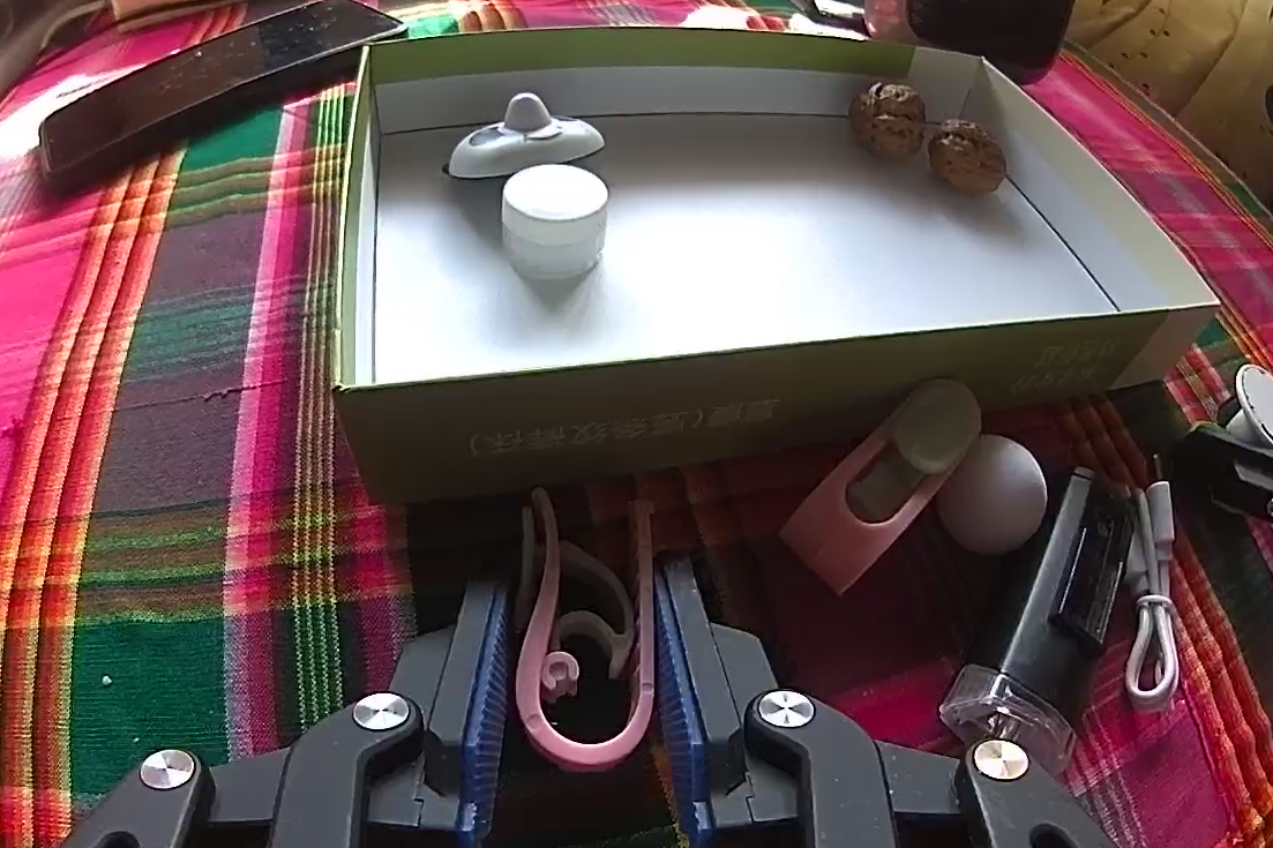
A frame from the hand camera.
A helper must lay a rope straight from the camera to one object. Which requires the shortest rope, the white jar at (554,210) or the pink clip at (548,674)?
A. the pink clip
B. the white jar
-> A
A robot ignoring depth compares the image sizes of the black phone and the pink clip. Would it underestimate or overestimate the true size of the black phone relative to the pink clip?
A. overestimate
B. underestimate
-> B
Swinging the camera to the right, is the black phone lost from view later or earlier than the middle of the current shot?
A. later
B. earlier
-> B
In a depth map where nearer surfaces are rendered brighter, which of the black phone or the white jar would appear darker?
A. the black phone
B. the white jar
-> A
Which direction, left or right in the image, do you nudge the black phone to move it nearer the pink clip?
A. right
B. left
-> A
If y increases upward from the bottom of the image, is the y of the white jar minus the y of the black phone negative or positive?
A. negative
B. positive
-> A
